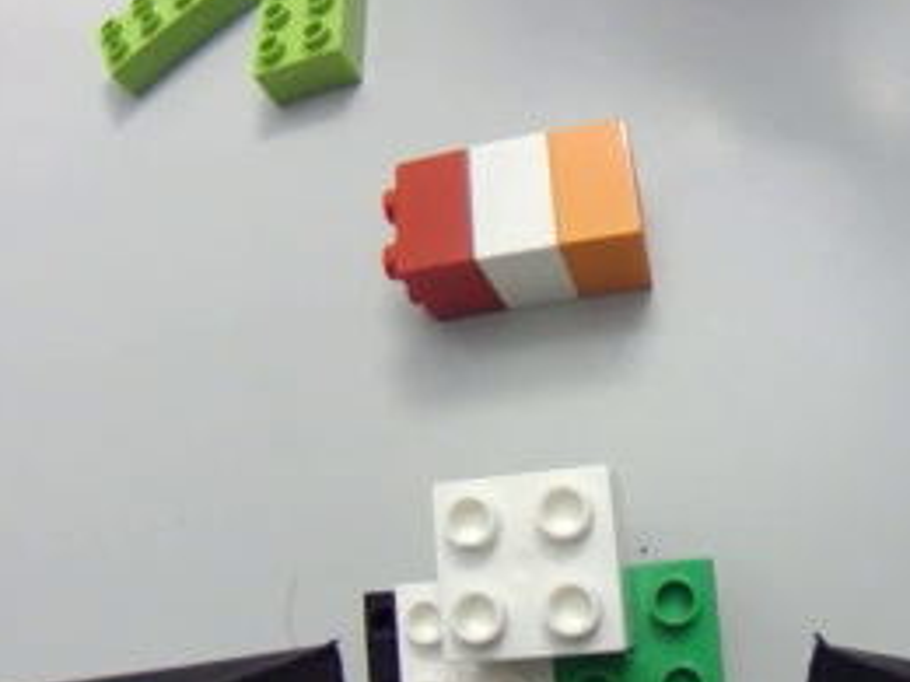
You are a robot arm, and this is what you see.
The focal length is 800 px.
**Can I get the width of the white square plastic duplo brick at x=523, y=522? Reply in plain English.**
From the image, the width of the white square plastic duplo brick at x=523, y=522 is estimated at 31 mm.

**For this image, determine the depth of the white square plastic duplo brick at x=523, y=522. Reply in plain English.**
In this image, the depth of the white square plastic duplo brick at x=523, y=522 is roughly 133 mm.

